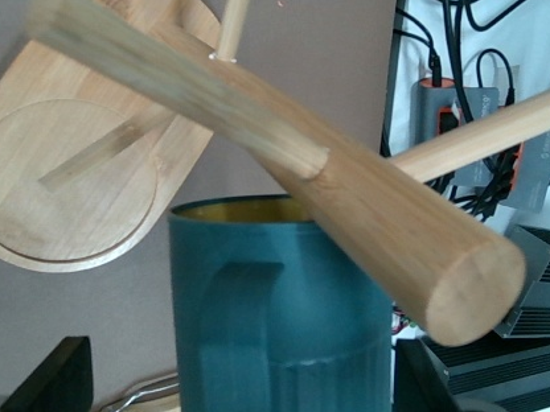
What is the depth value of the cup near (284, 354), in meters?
0.147 meters
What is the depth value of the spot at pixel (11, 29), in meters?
0.298 meters
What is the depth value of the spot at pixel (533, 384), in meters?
0.659 meters
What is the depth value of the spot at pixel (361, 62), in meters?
0.404 meters
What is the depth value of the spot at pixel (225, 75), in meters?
0.204 meters
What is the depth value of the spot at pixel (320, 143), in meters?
0.135 meters
